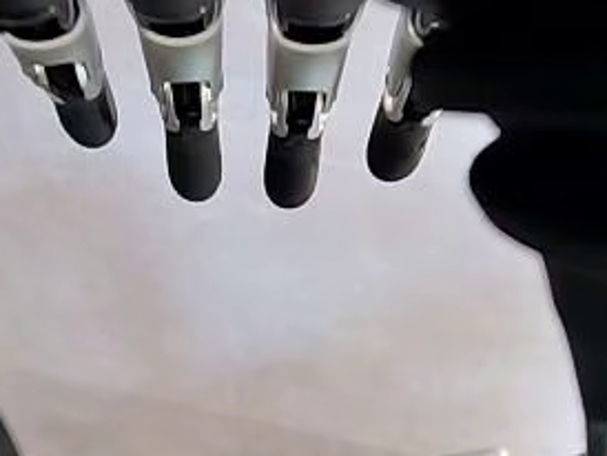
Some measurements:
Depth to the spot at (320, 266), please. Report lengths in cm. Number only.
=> 85.3
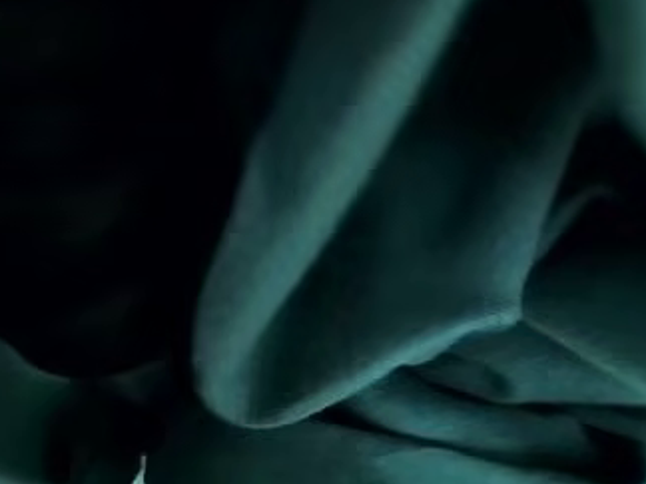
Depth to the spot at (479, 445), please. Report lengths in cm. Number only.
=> 7.2
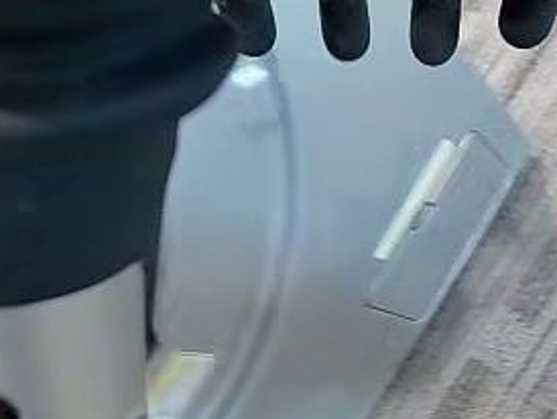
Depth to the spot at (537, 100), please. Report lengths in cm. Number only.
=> 50.4
